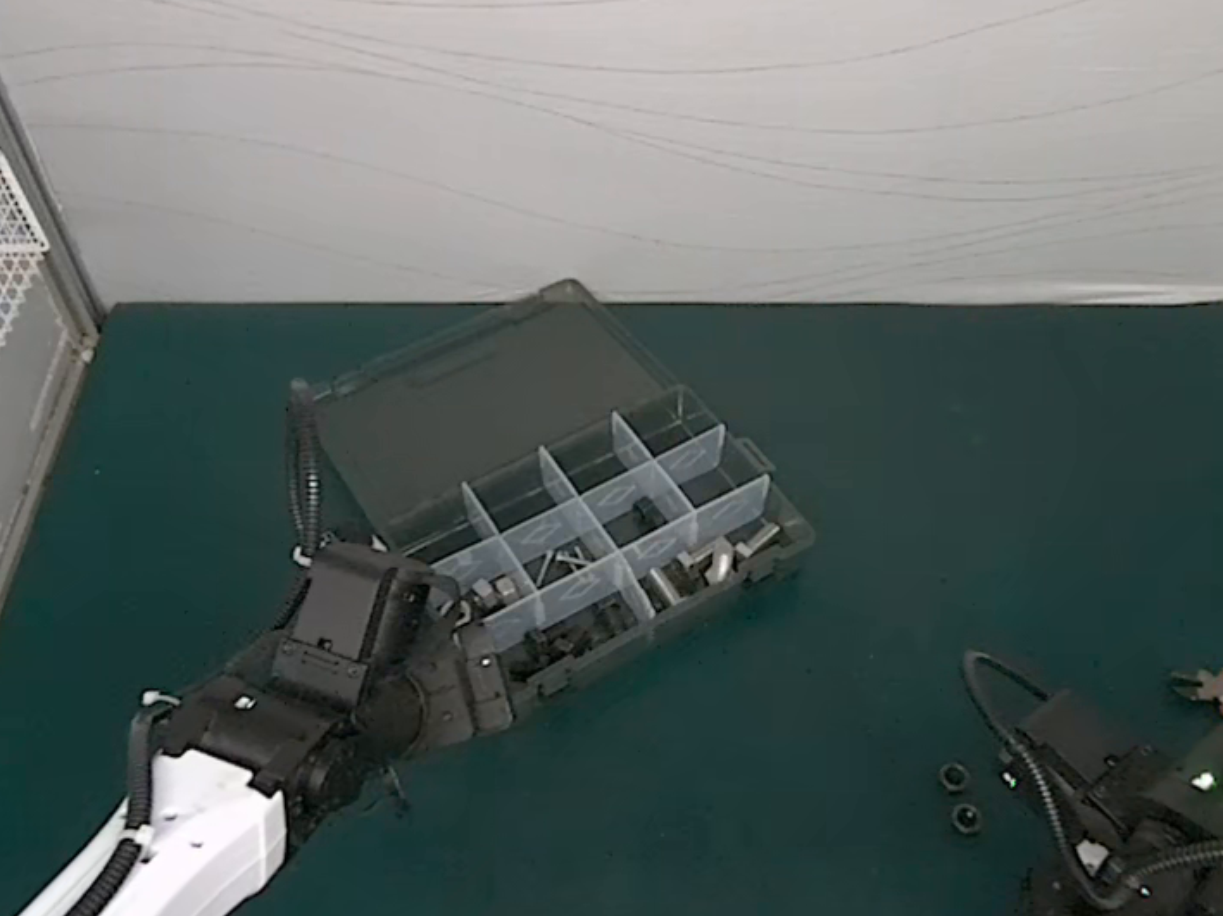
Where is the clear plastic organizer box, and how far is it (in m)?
(559, 483), 1.055 m
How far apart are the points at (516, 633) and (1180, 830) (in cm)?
53.6
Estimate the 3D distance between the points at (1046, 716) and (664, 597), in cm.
39.1
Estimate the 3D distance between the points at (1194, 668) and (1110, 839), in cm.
39.7
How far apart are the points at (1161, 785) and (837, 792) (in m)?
0.37
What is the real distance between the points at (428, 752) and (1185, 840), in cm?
41.7
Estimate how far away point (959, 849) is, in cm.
90.6
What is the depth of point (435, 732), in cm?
75.9
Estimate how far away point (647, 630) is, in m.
0.99
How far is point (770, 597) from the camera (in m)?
1.02
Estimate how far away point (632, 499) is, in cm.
107.2
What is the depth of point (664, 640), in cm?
99.7
